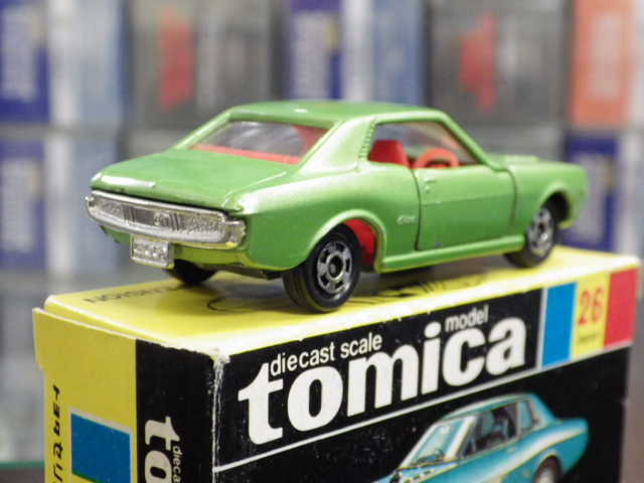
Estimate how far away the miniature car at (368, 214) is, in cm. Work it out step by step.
Endpoints: (85, 204), (582, 204)
Real size ≈ 6.1 cm
Size in pixels = 582 - 85 = 497 px
Focal length ≈ 1320 px
Distance from the camera = focal length * real size / size in pixels = 1320 * 6.1 / 497 = 16.2 cm
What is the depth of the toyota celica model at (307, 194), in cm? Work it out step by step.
Endpoints: (86, 206), (583, 206)
Real size ≈ 6.1 cm
Size in pixels = 583 - 86 = 497 px
Distance from the camera = focal length * real size / size in pixels = 1320 * 6.1 / 497 = 16.2 cm
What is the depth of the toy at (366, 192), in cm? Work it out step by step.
Endpoints: (85, 202), (585, 202)
Real size ≈ 6.2 cm
Size in pixels = 585 - 85 = 500 px
Distance from the camera = focal length * real size / size in pixels = 1320 * 6.2 / 500 = 16.4 cm
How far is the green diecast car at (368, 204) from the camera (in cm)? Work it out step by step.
Endpoints: (85, 204), (582, 204)
Real size ≈ 6.1 cm
Size in pixels = 582 - 85 = 497 px
Distance from the camera = focal length * real size / size in pixels = 1320 * 6.1 / 497 = 16.2 cm
